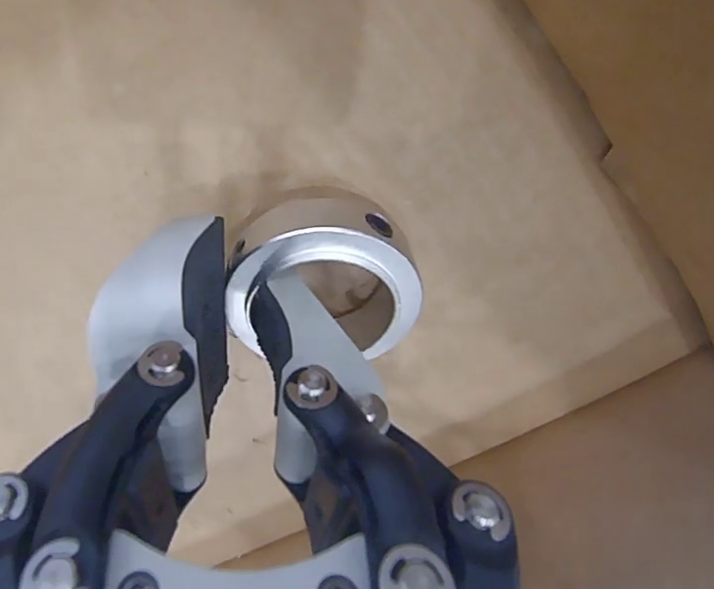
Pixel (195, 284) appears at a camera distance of 3.5 in.
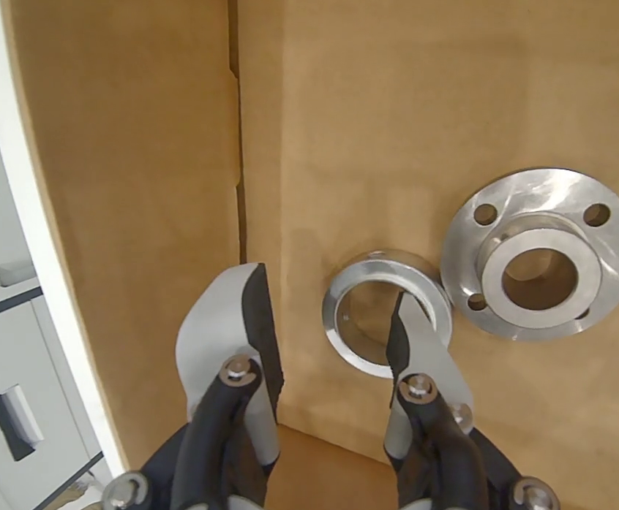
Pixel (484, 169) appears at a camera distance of 4.3 in.
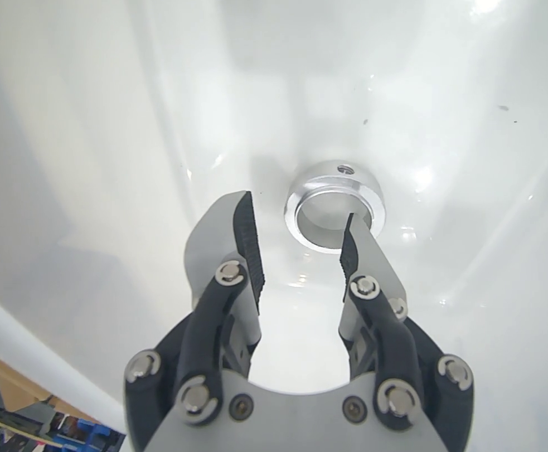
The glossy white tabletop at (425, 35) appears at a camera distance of 3.4 in.
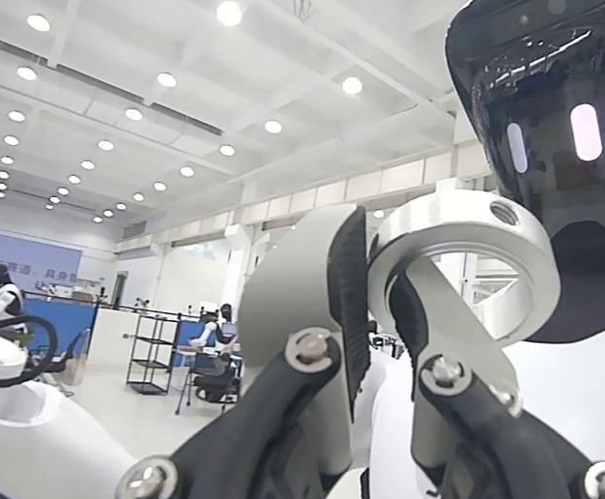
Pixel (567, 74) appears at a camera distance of 10.7 in.
